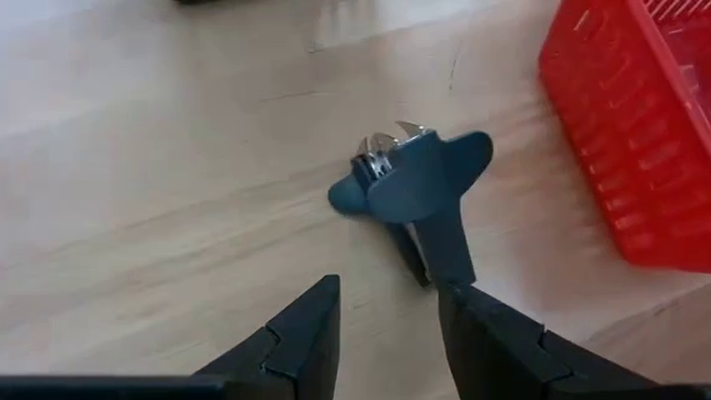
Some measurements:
### Horizontal alignment with the red basket at (649, 149) requires moving which way, left or right?
Right.

### Along the tool's up/down axis, how far is the dark staple remover at (411, 188) from the gripper's pointing line? In m, please.
Up 0.030 m.

### How much higher or lower than the tool line is the red basket at (649, 149), as seen by the wrist camera? In m, please.
Up 0.038 m.

### How far do I shift left or right to line up with the dark staple remover at (411, 188)? In m, please.
Right 0.005 m.

